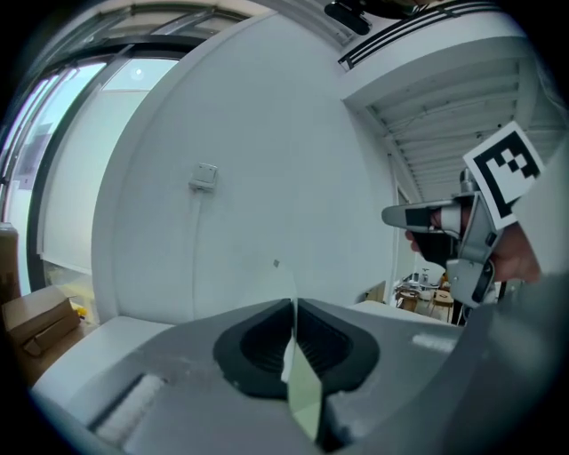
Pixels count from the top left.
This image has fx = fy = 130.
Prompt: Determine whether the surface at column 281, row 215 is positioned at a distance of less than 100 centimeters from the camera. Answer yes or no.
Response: yes

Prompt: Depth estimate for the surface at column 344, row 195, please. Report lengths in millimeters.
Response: 804 millimeters from the camera.

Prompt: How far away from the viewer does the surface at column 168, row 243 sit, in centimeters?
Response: The surface at column 168, row 243 sits about 34.2 centimeters away.

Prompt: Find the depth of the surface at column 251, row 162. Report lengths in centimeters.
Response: Estimated at 49.4 centimeters.

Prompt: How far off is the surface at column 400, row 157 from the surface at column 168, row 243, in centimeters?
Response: Just about 257.9 centimeters.

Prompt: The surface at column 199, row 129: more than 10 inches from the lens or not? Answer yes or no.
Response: yes

